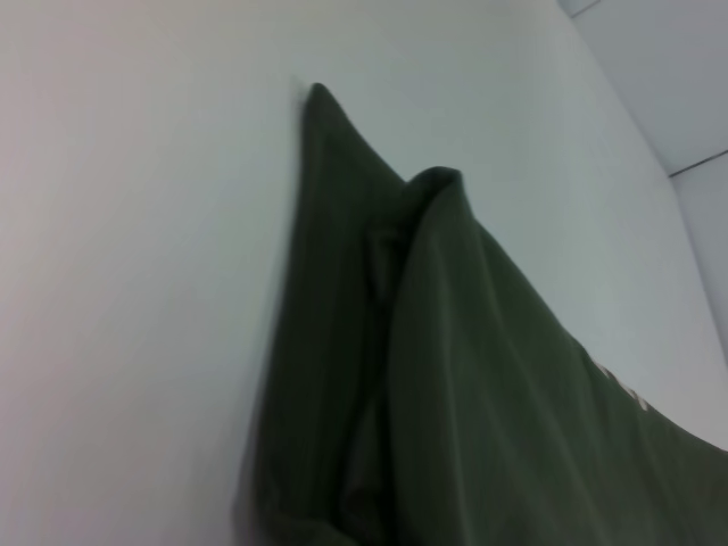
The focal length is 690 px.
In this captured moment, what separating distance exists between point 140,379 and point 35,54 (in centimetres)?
10.0

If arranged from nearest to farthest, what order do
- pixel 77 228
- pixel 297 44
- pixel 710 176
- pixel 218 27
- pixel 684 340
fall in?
pixel 77 228
pixel 218 27
pixel 297 44
pixel 684 340
pixel 710 176

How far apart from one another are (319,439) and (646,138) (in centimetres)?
104.4

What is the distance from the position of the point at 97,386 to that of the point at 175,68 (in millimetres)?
126

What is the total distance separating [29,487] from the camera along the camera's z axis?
0.15m

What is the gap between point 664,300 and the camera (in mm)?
788

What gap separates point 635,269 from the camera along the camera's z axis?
2.383ft

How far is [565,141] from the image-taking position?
0.69m

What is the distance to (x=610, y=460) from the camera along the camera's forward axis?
1.393 feet

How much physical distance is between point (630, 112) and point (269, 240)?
97.0 centimetres

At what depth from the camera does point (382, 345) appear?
273 mm

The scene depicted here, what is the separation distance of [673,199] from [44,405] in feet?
3.72

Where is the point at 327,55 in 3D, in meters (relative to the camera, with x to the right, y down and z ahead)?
(-0.015, -0.112, 0.349)

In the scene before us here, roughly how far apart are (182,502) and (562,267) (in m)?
0.40

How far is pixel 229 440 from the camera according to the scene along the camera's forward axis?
8.11 inches

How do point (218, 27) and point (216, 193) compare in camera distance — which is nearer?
point (216, 193)

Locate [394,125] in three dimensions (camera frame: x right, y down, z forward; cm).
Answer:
(2.1, -8.4, 38.1)

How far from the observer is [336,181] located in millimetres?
299

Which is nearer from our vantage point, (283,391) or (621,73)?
(283,391)

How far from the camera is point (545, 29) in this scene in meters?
0.80

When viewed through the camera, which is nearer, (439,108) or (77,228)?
(77,228)

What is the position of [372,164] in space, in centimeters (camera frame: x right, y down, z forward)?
(0.8, -5.4, 32.6)

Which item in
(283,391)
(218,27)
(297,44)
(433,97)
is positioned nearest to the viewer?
(283,391)
